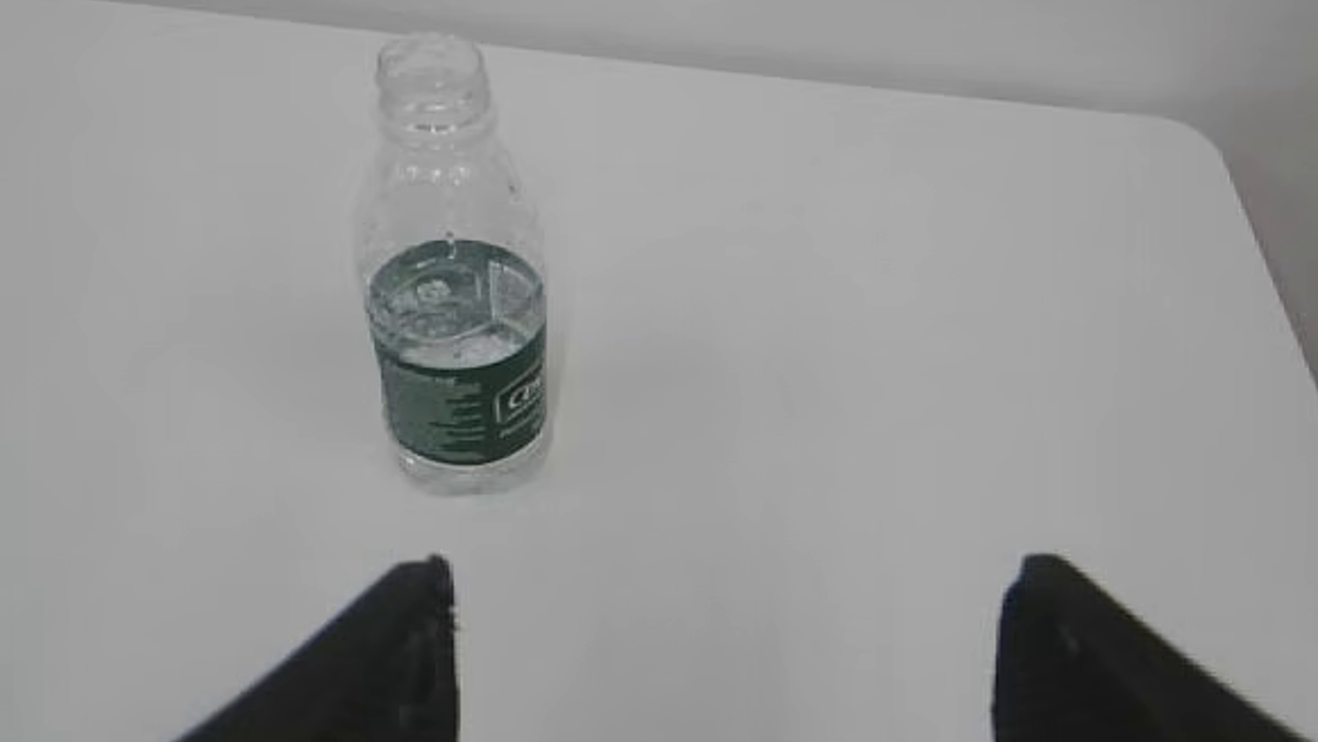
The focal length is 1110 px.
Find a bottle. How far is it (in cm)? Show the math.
Position in the image: (445, 223)
Edges: (358, 270), (541, 257)
Span in the image = sqrt((541 - 358)**2 + (270 - 257)**2) = 183 px
Actual span ~ 5.6 cm
Distance = focal length * actual span / span in the image = 1110 * 5.6 / 183 = 34.0 cm
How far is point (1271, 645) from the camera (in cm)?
41.2
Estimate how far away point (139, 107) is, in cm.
52.8
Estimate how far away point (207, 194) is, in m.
0.498
